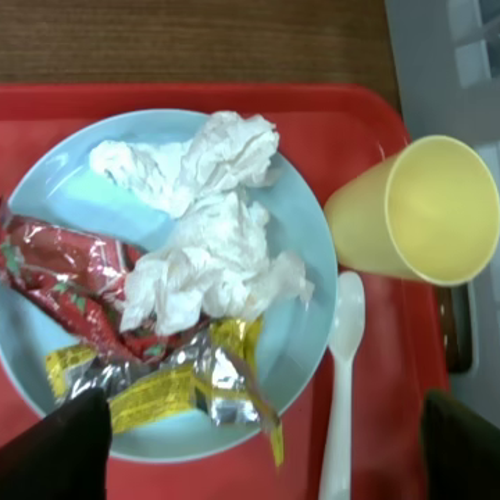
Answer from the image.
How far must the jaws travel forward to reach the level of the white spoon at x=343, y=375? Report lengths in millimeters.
147 mm or so.
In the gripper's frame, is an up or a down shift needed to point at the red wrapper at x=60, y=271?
In the gripper's frame, pointing straight at the red wrapper at x=60, y=271 requires the gripper to move down.
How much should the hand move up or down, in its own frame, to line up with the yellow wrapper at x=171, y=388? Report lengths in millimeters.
Move 89 mm down.
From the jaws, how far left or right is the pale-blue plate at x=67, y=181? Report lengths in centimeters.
10 cm to the left or so.
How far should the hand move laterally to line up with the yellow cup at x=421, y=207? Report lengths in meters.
Something like 0.09 m to the right.
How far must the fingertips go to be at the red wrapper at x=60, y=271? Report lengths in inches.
I'd put it at 6 in.
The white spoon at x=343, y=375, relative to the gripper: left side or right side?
The white spoon at x=343, y=375? right.
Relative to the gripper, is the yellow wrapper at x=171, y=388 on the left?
yes
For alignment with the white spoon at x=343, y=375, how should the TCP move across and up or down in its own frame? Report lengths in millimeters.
It's 47 mm to the right and 120 mm down.
